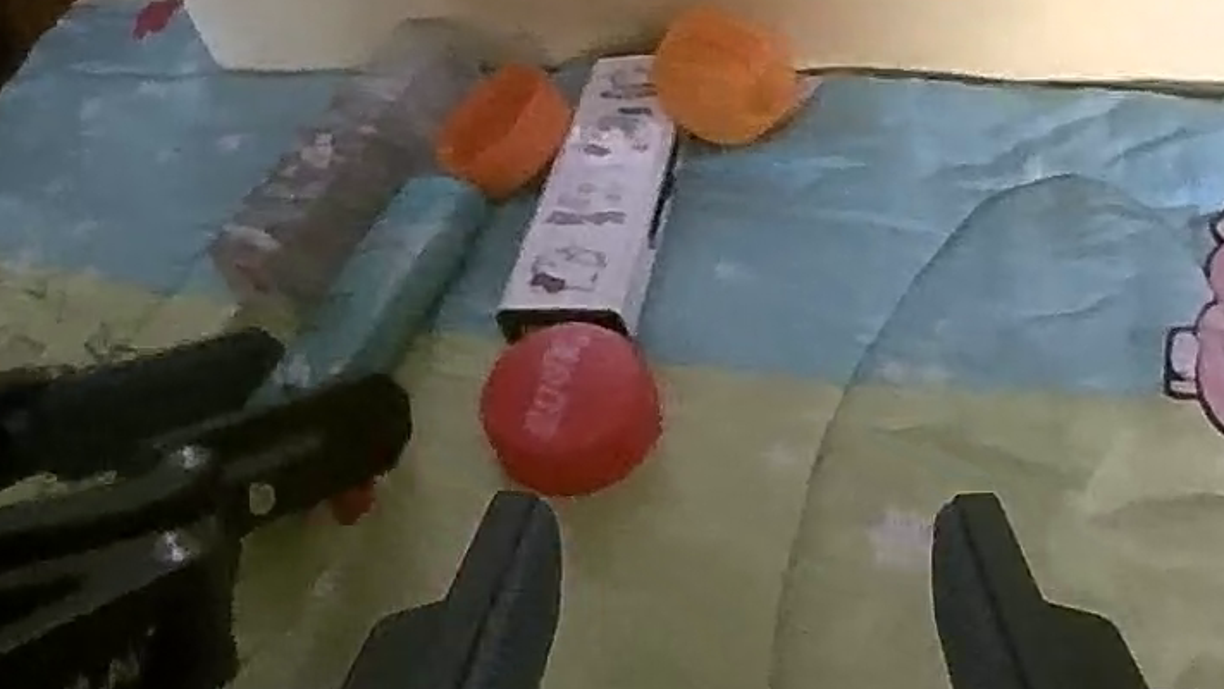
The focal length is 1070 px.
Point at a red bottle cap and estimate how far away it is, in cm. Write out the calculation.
Position in the image: (567, 405)
Endpoints: (533, 333), (610, 487)
Span in the image = sqrt((610 - 533)^2 + (487 - 333)^2) = 172 px
True span ≈ 3.0 cm
Distance = focal length * true span / span in the image = 1070 * 3.0 / 172 = 18.7 cm
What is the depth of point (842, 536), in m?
0.162
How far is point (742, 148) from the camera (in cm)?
22.5
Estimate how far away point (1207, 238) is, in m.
0.192
